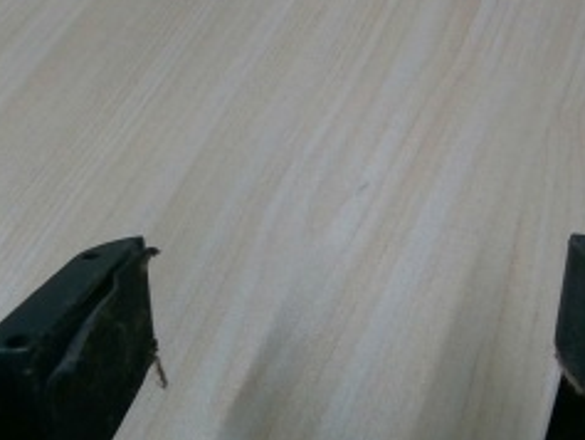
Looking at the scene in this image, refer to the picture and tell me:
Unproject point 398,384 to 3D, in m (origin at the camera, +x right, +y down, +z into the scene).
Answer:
(0.024, 0.037, 0.118)

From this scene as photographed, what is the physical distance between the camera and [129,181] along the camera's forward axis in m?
0.161

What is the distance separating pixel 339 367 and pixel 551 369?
46 millimetres

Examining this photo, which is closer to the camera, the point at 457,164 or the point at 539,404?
the point at 539,404

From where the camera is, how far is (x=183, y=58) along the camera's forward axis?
183mm

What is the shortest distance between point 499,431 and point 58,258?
12.2 centimetres

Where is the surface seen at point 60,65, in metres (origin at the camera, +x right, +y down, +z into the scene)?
(-0.082, -0.055, 0.193)

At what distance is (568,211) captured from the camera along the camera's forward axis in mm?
130

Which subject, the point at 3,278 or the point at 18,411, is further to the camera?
the point at 3,278

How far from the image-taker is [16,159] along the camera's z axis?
175 millimetres

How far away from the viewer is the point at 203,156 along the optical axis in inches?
6.32

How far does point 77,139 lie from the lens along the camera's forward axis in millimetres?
174

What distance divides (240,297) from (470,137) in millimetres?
76

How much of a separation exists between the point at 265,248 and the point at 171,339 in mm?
33

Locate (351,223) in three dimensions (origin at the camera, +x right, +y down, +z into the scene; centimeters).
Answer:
(1.6, 0.1, 14.0)

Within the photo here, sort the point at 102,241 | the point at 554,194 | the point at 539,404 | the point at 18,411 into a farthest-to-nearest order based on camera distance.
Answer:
1. the point at 102,241
2. the point at 554,194
3. the point at 539,404
4. the point at 18,411

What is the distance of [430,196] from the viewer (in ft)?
0.457

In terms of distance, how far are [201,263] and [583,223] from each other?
0.097m

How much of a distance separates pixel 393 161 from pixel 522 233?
39mm

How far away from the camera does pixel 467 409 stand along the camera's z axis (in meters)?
0.113

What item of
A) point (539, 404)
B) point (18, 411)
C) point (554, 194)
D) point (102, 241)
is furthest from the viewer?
point (102, 241)

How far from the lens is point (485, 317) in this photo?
4.77 inches

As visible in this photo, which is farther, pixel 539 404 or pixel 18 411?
pixel 539 404
